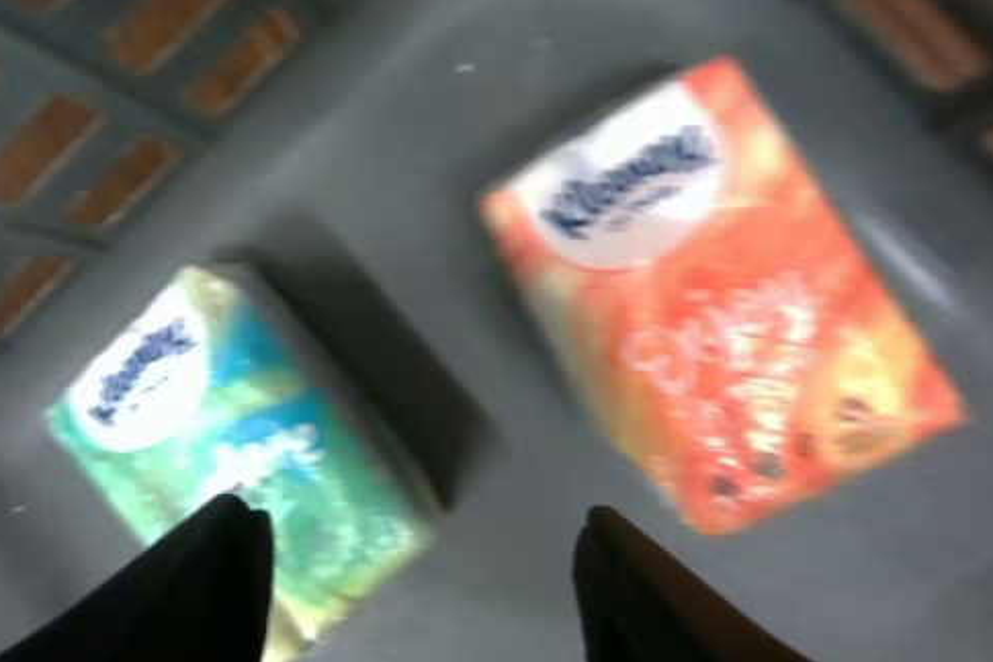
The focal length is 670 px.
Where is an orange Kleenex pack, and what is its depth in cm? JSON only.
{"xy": [756, 371], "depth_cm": 11.3}
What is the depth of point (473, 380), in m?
0.15
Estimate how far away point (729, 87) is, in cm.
11.5
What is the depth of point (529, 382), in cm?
14.7
